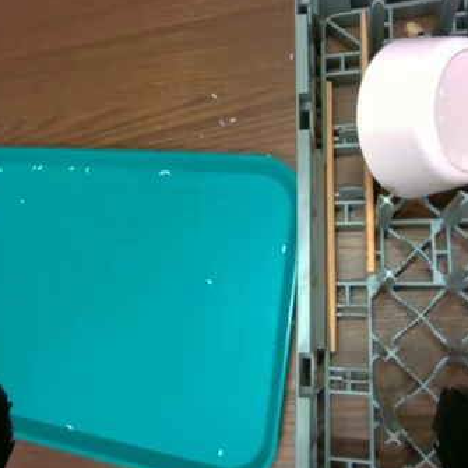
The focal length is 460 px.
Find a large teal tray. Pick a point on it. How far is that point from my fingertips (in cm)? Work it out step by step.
Where the fingertips would meet: at (222, 408), depth ≈ 9.5 cm
Large teal tray: at (111, 302), depth ≈ 46.3 cm
Forward = object depth - fingertip depth = 46.3 - 9.5 = 36.8 cm
Right of the fingertips ≈ -11.5 cm
Down from the fingertips ≈ 2.7 cm
Distance = sqrt(forward^2 + right^2 + down^2) = sqrt(36.8^2 + (-11.5)^2 + 2.7^2) = 38.6 cm
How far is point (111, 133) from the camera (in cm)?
50.6
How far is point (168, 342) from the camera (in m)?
0.44
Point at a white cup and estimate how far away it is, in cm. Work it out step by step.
Location: (433, 104)
Edges: (424, 38), (441, 191)
Span in pixels = sqrt((441 - 424)^2 + (191 - 38)^2) = 154 px
Physical span ≈ 10.3 cm
Distance = focal length * physical span / span in pixels = 460 * 10.3 / 154 = 30.8 cm
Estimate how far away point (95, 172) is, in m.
0.50
